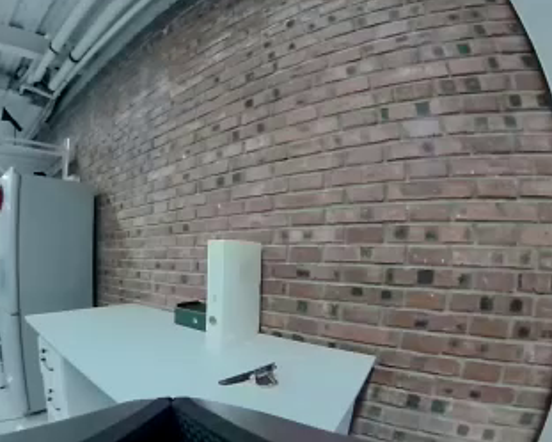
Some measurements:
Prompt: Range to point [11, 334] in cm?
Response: 90 centimeters

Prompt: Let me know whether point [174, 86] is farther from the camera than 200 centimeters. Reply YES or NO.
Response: NO

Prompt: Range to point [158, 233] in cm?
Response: 124 centimeters

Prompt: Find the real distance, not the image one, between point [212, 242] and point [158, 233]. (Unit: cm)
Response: 62 centimeters

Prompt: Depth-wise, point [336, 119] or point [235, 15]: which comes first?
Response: Point [336, 119]

